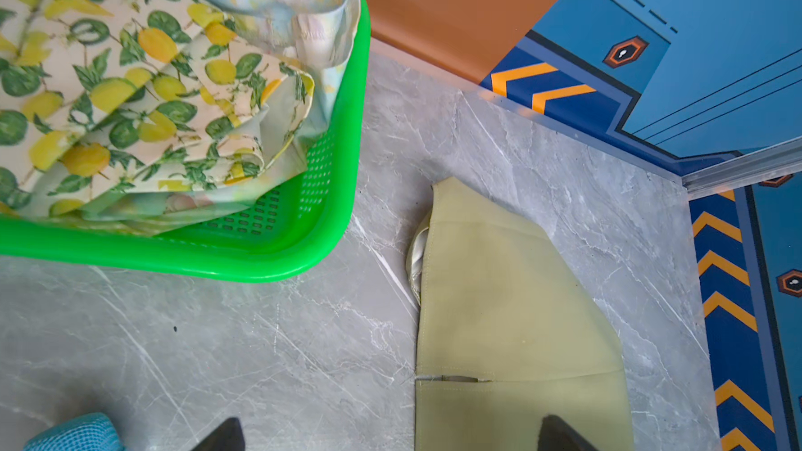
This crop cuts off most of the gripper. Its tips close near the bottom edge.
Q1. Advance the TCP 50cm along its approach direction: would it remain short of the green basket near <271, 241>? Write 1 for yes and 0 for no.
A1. 0

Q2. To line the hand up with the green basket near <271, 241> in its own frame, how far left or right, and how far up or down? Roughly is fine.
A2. Left: 11cm; down: 2cm

